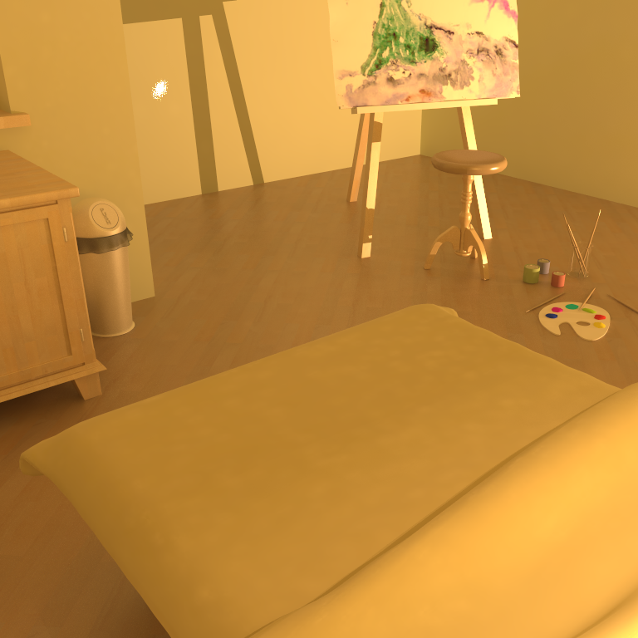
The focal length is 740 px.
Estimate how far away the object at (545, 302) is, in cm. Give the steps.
Edges: (526, 312), (564, 293)
Actual size ≈ 18.9 cm
Size in the image = √((564 − 526)² + (312 − 293)²) = 42 px
Depth = focal length × actual size / size in the image = 740 × 18.9 / 42 = 333.0 cm
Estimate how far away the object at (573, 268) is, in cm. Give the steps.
Edges: (587, 249), (587, 278)
Actual size ≈ 13.9 cm
Size in the image = 278 − 249 = 29 px
Depth = focal length × actual size / size in the image = 740 × 13.9 / 29 = 354.7 cm
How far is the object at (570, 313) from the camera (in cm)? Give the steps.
Edges: (539, 313), (610, 325)
Actual size ≈ 30.2 cm
Size in the image = √((610 − 539)² + (325 − 313)²) = 72 px
Depth = focal length × actual size / size in the image = 740 × 30.2 / 72 = 310.4 cm
